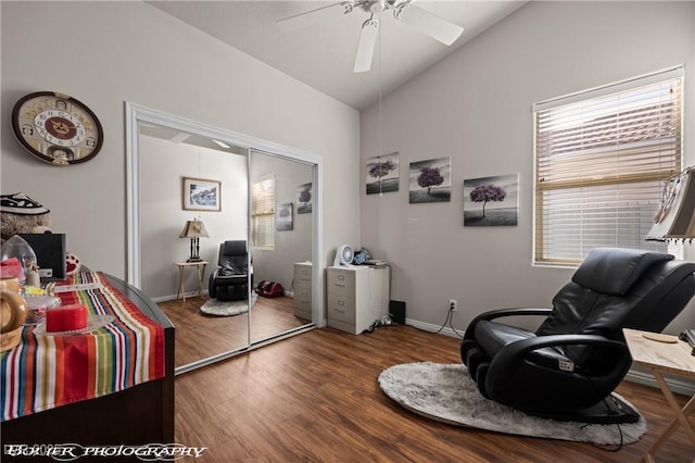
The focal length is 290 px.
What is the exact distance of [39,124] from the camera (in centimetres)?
169

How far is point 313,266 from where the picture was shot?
3.48 meters

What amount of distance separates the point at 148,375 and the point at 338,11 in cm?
208

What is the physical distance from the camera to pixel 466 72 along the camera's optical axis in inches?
120

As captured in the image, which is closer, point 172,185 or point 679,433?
point 679,433

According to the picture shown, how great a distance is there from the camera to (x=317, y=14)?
5.98 ft

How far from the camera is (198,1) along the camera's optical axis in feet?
7.06

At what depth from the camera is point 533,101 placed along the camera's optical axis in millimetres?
2666

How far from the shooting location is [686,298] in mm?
1590

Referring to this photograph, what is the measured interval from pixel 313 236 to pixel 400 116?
5.96 feet

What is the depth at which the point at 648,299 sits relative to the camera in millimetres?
1604

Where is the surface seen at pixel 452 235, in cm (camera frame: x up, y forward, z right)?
(-4, 315, 114)

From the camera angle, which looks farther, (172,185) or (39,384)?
(172,185)

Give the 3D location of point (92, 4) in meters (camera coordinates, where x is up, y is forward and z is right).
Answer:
(1.48, 1.88, -1.66)

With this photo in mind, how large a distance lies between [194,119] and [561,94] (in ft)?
10.4

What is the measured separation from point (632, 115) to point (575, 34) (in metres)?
0.84

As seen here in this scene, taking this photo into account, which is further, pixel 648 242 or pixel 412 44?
pixel 412 44

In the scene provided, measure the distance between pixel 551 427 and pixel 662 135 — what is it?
226 centimetres

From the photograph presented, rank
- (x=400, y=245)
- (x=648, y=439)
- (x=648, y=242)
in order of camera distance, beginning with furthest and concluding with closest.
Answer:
1. (x=400, y=245)
2. (x=648, y=242)
3. (x=648, y=439)

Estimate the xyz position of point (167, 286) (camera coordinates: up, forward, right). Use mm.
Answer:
(-455, 2395, -1490)

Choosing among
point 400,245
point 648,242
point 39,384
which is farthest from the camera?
point 400,245

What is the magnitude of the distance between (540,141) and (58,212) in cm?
376

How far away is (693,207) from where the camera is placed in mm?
1366
